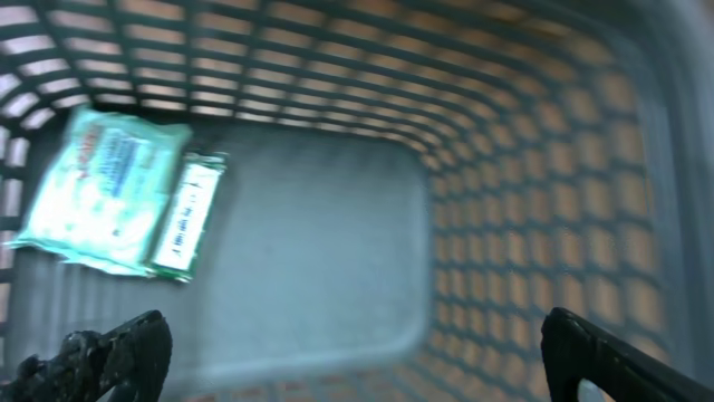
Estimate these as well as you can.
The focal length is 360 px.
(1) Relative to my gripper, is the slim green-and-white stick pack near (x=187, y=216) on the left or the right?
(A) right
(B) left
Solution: B
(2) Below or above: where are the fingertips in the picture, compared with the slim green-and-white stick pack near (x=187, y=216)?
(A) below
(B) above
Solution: A
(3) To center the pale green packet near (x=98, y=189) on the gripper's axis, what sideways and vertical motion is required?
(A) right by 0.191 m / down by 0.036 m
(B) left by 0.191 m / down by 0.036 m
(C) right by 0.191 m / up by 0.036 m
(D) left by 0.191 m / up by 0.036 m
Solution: B
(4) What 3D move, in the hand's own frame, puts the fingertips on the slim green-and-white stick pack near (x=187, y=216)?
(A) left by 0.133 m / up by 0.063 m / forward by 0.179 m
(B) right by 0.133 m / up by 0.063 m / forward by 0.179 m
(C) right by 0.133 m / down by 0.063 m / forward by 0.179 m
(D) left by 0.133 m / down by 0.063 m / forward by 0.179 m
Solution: D
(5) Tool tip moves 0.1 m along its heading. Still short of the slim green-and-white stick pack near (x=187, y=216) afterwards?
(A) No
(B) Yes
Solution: B
